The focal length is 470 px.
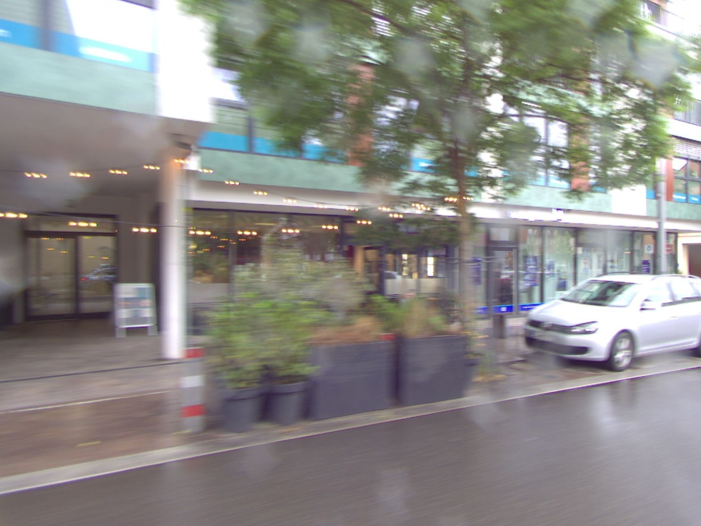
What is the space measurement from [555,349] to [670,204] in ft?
42.7

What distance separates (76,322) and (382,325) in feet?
28.8

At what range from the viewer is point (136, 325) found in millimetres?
11200

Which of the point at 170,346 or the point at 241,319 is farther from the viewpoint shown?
the point at 170,346

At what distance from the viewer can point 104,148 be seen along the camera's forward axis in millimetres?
8141

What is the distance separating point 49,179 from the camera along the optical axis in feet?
36.8

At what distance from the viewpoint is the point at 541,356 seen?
7752 mm

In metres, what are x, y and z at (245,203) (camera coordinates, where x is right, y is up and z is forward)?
(-2.32, 1.28, 10.83)

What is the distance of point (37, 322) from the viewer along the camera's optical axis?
12200mm

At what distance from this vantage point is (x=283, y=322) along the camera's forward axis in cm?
506

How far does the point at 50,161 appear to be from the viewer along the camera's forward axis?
9.18 m

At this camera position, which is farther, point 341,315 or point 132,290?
point 132,290

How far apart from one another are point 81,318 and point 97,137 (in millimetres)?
6988

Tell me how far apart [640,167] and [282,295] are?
6030 mm

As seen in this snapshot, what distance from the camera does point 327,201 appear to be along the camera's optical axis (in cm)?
1089

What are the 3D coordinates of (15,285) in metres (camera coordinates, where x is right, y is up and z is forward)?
(-8.19, -0.54, 12.45)

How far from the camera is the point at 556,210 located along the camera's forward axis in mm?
14152

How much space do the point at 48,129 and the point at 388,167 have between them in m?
4.87

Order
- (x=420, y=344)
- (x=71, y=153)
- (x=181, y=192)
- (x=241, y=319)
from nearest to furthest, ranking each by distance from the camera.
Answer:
1. (x=241, y=319)
2. (x=420, y=344)
3. (x=71, y=153)
4. (x=181, y=192)

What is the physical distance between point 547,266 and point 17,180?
598 inches

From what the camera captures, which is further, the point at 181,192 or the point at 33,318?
the point at 33,318

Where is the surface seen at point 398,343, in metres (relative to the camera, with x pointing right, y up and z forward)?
(0.57, -0.90, 5.52)

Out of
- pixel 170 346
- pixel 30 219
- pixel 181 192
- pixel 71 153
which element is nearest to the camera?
pixel 170 346
